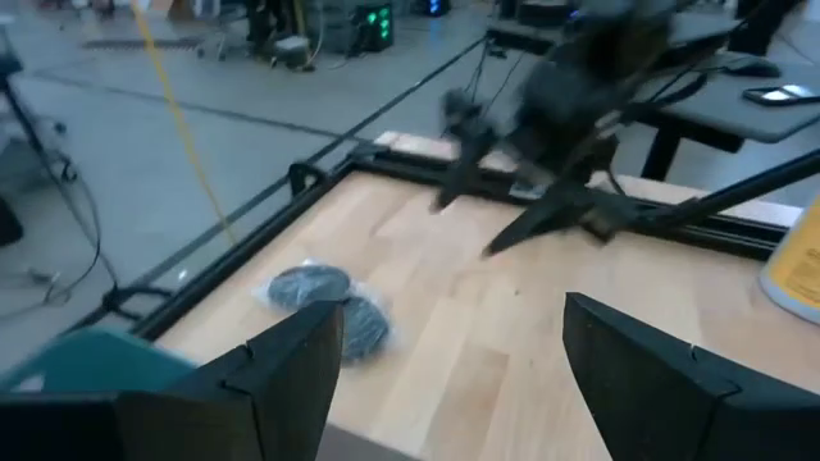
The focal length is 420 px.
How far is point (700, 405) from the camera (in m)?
0.061
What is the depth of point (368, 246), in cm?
56.5
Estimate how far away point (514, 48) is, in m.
1.119
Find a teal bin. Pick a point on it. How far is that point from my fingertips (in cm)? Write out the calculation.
Where the fingertips would meet: at (451, 307), depth: about 11.0 cm
Teal bin: at (95, 360), depth: about 35.2 cm
Ahead = object depth - fingertip depth = 35.2 - 11.0 = 24.2 cm
Right of the fingertips: about -28.3 cm
Down from the fingertips: about 8.9 cm
Total distance = sqrt(ahead^2 + right^2 + down^2) = sqrt(24.2^2 + (-28.3)^2 + 8.9^2) = 38.3 cm
